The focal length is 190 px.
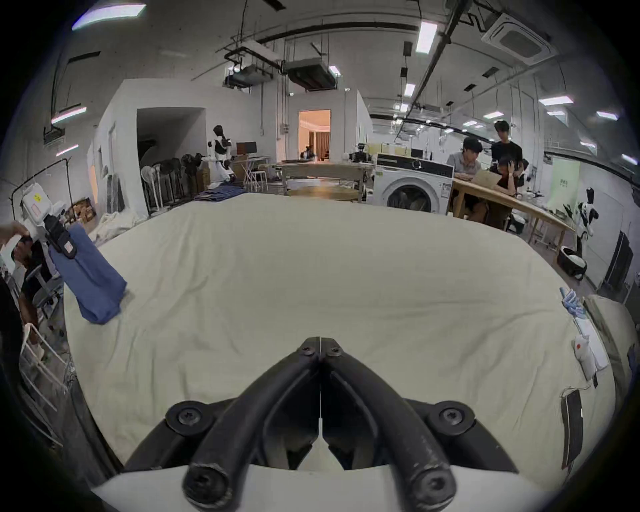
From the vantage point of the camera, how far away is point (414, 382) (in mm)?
180

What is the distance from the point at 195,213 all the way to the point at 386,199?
48.69 inches

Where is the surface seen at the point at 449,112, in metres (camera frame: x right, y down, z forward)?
(5.190, -5.736, 4.911)

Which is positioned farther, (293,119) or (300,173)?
(293,119)

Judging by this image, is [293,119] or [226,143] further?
[293,119]

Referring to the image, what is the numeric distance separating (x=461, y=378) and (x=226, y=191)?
1266 mm

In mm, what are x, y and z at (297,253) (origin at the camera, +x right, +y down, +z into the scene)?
(-54, -6, 449)

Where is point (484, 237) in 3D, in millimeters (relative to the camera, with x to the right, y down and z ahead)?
(711, -81, 612)

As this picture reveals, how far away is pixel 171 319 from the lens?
24.5cm

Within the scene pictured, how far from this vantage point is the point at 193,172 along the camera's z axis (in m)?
3.523

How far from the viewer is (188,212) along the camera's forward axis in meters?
0.765

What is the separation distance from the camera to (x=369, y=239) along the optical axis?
1.744ft

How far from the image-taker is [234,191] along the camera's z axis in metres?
1.037

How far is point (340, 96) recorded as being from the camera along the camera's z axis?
4.545m

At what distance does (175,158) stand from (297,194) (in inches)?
166.36

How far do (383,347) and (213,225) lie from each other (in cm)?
64.6

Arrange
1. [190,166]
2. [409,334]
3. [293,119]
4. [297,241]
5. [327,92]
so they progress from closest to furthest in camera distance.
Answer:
[409,334]
[297,241]
[190,166]
[327,92]
[293,119]

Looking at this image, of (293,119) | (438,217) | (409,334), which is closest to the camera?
(409,334)

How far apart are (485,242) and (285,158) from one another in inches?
257.91

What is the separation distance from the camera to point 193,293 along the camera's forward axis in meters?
0.307

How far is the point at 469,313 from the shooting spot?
267 mm

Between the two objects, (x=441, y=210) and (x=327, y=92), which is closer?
(x=441, y=210)

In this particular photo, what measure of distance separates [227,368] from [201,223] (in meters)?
0.599
